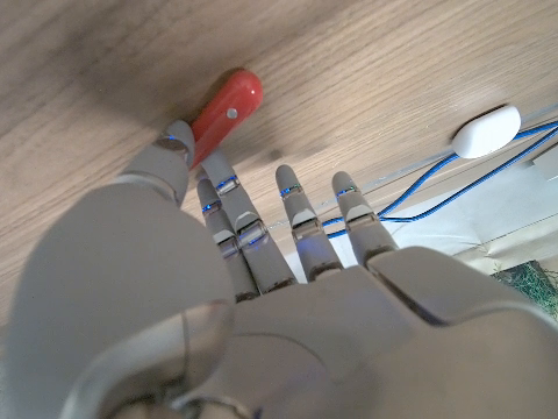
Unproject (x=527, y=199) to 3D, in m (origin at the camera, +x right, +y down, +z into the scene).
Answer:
(0.482, -0.016, 0.576)

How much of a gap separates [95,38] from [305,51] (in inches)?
3.44

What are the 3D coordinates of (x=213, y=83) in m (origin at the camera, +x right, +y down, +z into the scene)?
(-0.031, -0.054, 0.120)

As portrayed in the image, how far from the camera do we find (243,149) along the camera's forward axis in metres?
0.174

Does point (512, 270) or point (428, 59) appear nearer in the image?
point (428, 59)

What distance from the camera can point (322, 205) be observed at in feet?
1.154

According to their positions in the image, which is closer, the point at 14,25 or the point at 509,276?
the point at 14,25

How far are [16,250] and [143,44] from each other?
192 millimetres

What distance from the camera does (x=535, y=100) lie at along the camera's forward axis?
292mm

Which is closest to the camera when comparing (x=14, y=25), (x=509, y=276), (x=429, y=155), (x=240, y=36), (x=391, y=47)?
(x=14, y=25)

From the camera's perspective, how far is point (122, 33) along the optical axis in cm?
8.9

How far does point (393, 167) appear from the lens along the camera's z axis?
315 mm

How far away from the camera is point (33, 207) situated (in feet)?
0.470

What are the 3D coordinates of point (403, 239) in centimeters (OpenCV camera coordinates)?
(26.5, 6.1, 59.7)

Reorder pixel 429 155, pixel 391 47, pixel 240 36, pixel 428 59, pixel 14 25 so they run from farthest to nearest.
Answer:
pixel 429 155 > pixel 428 59 > pixel 391 47 > pixel 240 36 > pixel 14 25

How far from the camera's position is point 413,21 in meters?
0.137

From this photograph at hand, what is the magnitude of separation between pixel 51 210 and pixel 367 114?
0.730 ft

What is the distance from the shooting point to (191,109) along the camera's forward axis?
12.7 centimetres

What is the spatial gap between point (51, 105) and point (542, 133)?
0.557 metres

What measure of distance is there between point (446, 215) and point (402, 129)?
431 mm

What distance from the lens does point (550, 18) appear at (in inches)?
6.98

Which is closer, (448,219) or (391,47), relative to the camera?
(391,47)

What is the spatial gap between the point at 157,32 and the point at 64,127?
0.202 ft
